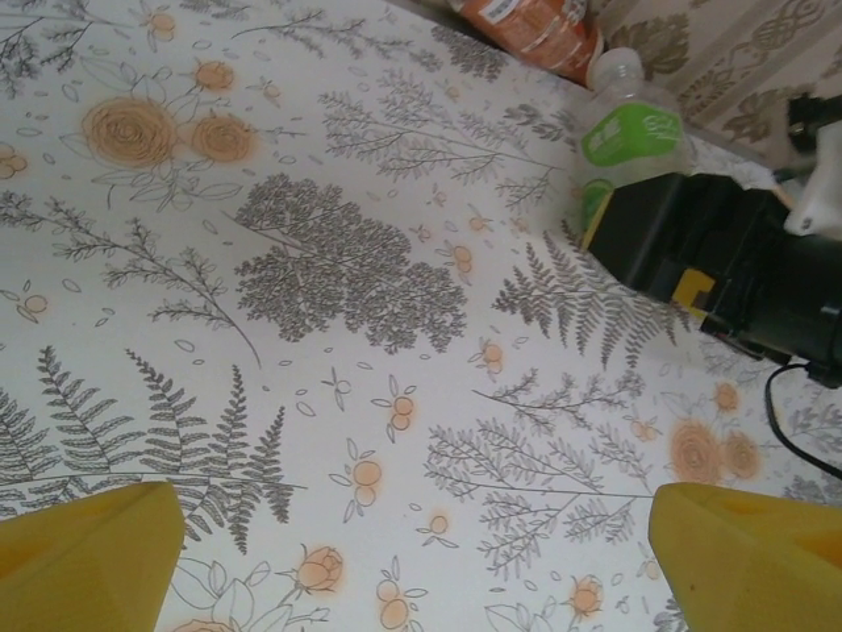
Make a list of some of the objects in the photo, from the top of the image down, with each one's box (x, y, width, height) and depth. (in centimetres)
orange snack bag: [451, 0, 153, 86]; 33.5 cm
clear plastic bottle: [579, 49, 110, 183]; 31.9 cm

